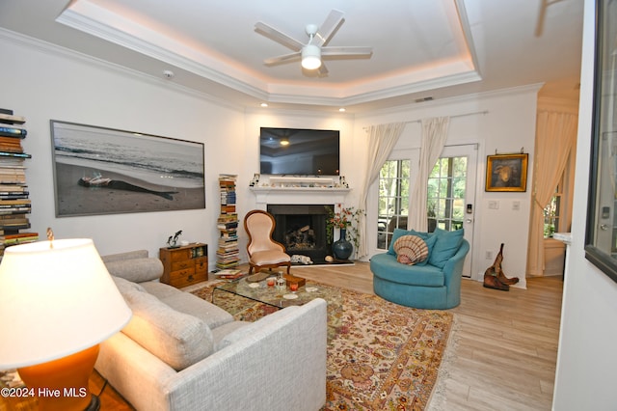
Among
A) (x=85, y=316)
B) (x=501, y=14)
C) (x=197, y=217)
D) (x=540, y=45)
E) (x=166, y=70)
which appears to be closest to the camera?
(x=85, y=316)

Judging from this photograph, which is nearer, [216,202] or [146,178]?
[146,178]

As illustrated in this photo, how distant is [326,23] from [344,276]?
11.1 feet

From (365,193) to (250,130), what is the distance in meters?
2.46

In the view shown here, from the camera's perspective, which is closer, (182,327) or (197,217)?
(182,327)

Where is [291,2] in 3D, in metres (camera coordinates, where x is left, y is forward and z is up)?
(0.16, 2.63, 1.95)

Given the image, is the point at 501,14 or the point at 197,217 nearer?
the point at 501,14

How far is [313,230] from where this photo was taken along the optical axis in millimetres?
5375

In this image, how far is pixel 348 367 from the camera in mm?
2104

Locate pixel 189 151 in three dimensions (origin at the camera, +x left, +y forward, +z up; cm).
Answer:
(182, 418, 82)

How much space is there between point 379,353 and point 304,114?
13.7ft

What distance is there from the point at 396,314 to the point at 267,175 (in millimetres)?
3281

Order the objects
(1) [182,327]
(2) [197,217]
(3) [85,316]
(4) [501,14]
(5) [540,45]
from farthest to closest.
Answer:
(2) [197,217]
(5) [540,45]
(4) [501,14]
(1) [182,327]
(3) [85,316]

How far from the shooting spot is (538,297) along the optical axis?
355 centimetres

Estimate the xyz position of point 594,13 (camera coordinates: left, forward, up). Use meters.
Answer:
(-1.33, 1.27, 0.90)

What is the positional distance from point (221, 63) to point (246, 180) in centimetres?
198

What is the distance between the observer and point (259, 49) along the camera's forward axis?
3.50 m

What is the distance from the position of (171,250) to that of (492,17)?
4345 mm

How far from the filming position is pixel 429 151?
4531 mm

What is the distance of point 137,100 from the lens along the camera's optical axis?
11.8 feet

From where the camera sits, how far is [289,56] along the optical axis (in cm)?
287

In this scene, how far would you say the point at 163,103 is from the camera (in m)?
3.85

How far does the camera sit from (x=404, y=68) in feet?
13.0
